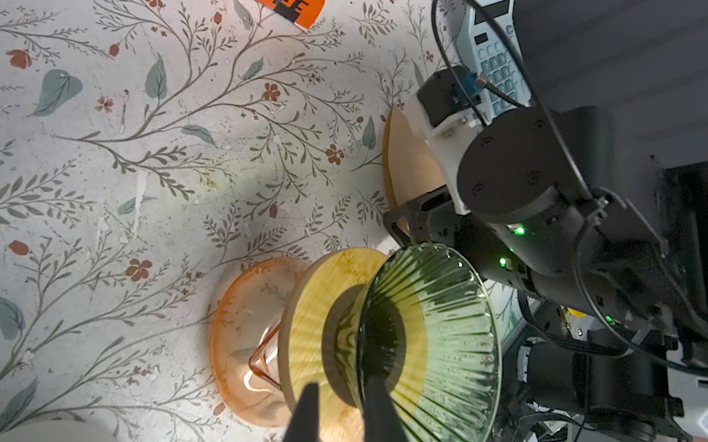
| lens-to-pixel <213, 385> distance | 28.5 cm |
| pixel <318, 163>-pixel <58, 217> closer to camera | pixel <58, 217> |
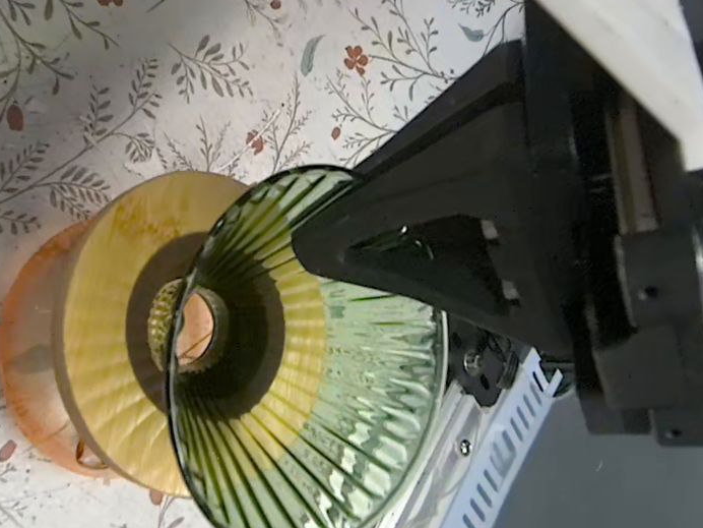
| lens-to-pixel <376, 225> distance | 18.5 cm |
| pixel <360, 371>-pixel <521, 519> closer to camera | pixel <360, 371> |
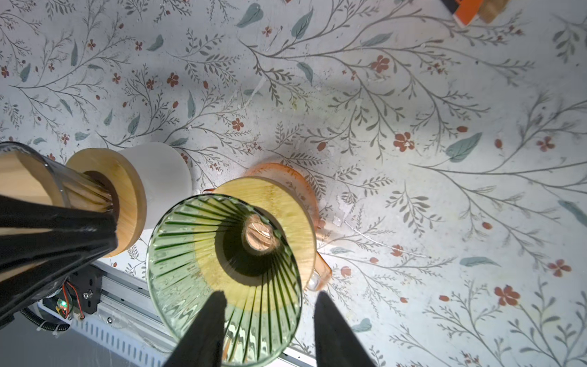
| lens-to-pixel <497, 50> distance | 22.0 cm |
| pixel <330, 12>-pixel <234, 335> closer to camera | pixel <234, 335> |
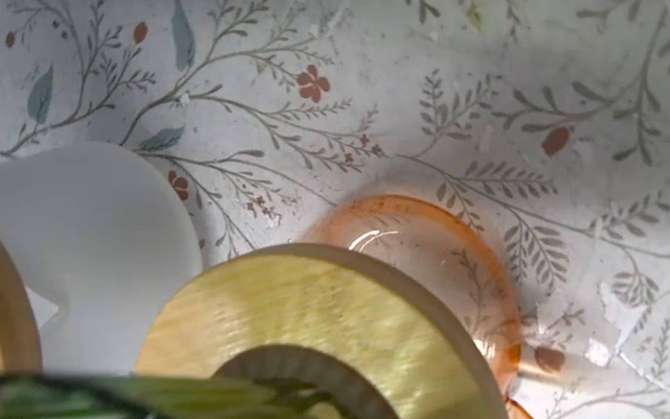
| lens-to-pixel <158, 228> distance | 22.5 cm |
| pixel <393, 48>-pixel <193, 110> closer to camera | pixel <393, 48> |
